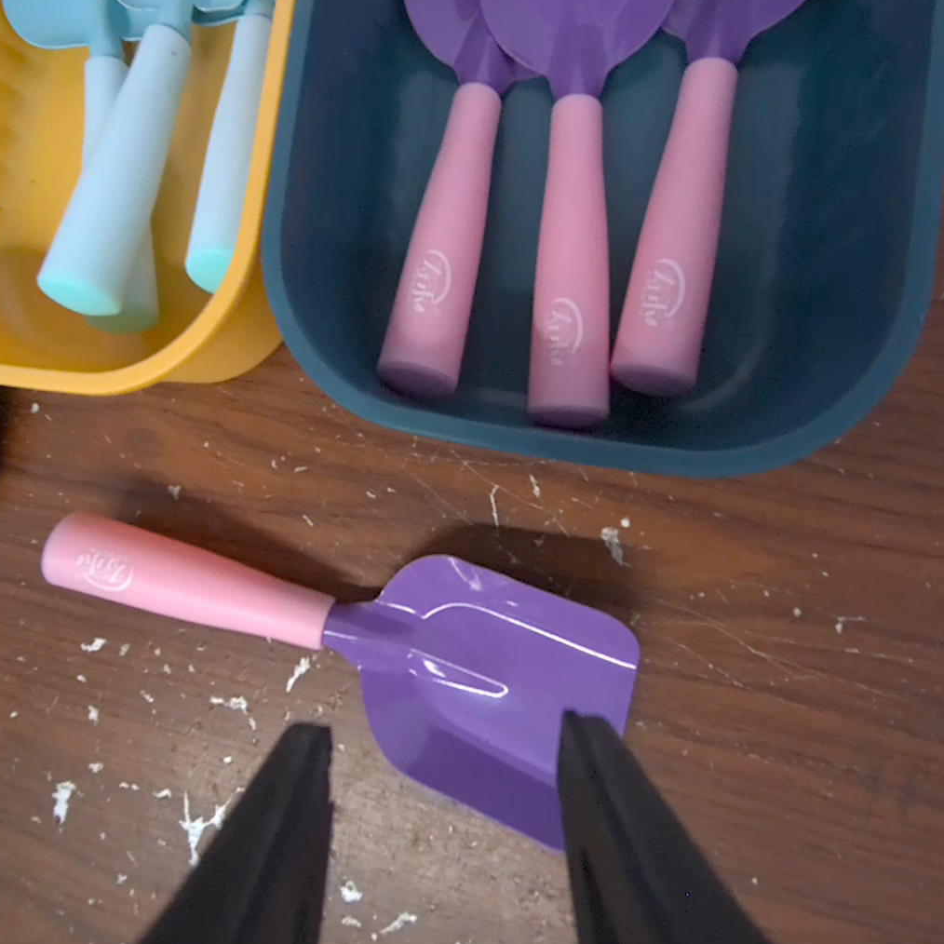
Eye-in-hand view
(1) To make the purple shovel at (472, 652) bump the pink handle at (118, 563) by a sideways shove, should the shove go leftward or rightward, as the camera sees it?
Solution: leftward
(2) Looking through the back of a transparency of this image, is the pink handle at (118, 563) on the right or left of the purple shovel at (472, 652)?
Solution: right
